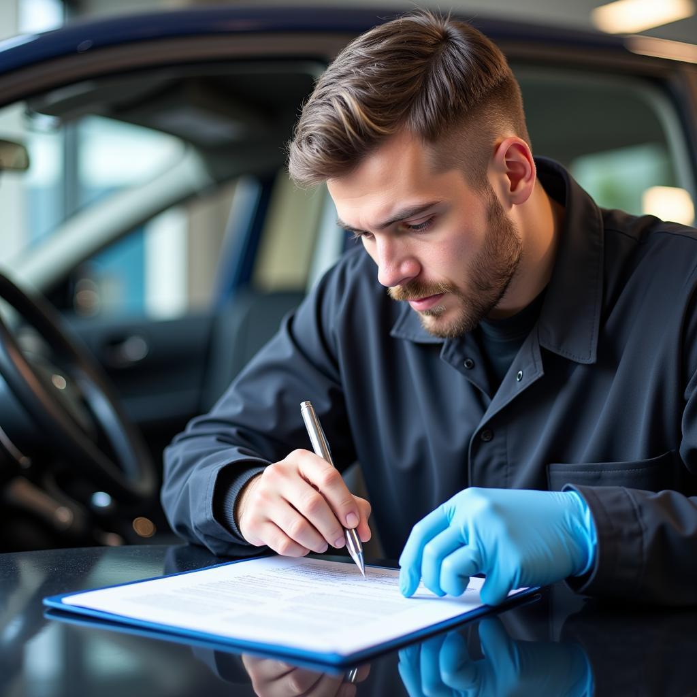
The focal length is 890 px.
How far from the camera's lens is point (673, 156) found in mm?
1750

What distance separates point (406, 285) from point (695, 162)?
84 centimetres

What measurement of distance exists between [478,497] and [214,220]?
19.7 ft

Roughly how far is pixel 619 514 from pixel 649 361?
353 millimetres

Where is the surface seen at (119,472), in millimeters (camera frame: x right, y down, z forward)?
(-380, 206, 1475)

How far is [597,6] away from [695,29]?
614 millimetres

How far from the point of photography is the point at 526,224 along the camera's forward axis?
4.19ft

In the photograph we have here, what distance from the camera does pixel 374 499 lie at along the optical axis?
4.63ft

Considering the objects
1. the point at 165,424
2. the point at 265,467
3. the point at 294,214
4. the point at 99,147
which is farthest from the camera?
the point at 99,147

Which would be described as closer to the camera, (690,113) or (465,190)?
(465,190)

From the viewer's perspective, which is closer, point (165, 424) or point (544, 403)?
point (544, 403)

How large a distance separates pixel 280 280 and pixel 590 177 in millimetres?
3183

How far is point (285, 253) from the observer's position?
5.19 meters

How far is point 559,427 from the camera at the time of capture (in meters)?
1.19

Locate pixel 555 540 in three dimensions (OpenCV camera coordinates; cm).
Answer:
(20, 18, 84)

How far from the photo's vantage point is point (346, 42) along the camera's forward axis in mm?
1571

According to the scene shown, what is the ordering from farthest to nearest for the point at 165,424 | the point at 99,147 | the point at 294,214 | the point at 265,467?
the point at 99,147 > the point at 294,214 > the point at 165,424 > the point at 265,467

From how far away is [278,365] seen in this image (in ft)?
4.64

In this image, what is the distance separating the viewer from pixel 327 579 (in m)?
0.91

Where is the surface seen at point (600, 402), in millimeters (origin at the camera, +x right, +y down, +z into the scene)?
(335, 72, 1184)

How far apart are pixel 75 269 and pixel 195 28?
3.92 ft

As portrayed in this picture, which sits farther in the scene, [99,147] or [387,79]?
[99,147]

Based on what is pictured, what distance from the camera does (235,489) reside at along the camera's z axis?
1098 mm
